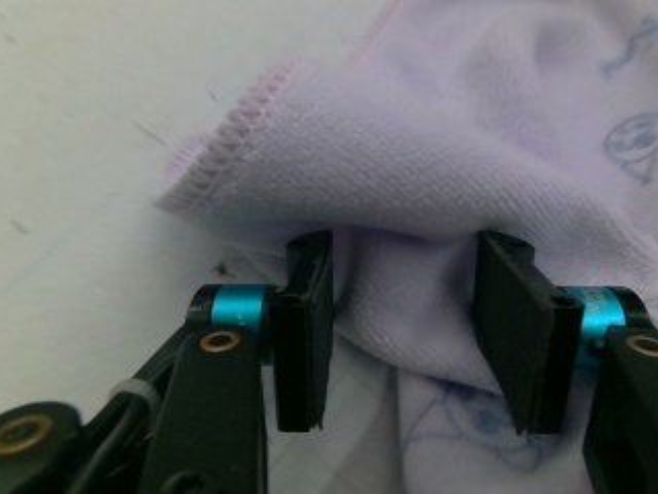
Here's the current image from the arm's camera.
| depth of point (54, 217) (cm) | 12.8 |
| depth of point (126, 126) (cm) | 13.9 |
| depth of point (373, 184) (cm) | 8.6 |
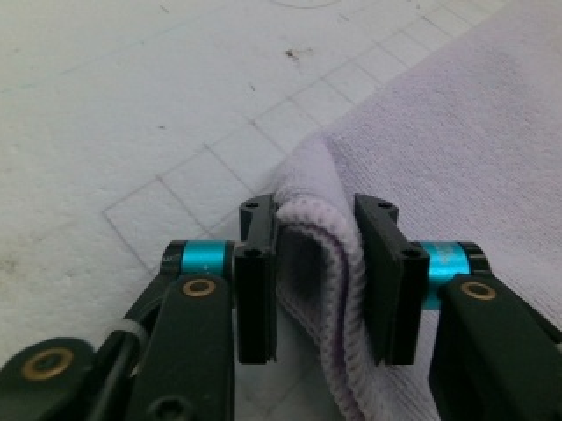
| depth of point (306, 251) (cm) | 8.7 |
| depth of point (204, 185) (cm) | 12.0 |
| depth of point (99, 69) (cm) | 13.7 |
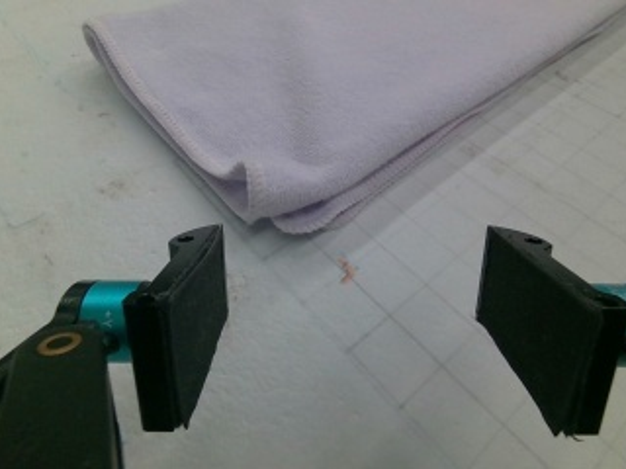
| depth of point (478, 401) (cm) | 13.2 |
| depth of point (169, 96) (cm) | 21.1 |
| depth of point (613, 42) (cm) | 27.3 |
